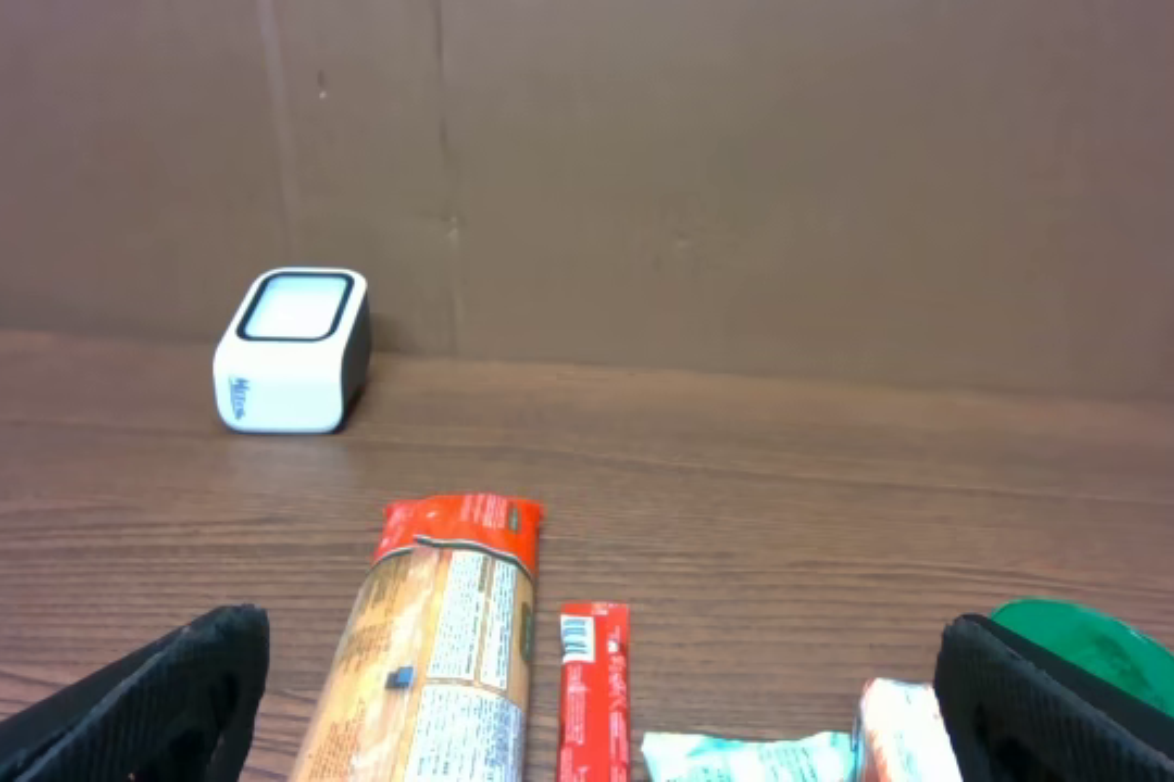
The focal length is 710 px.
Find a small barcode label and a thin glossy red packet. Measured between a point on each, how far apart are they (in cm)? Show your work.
Small barcode label: pixel (577, 626), depth ≈ 33.8 cm
Thin glossy red packet: pixel (588, 691), depth ≈ 30.0 cm
Offset in the image plane ≈ 1.6 cm
Depth offset = 33.8 - 30.0 = 3.8 cm
Total distance = √(offset in the image plane² + depth offset²) = √(1.6² + 3.8²) = 4.1 cm
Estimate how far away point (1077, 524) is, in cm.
43.8
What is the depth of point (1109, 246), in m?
0.560
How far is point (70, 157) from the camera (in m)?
0.609
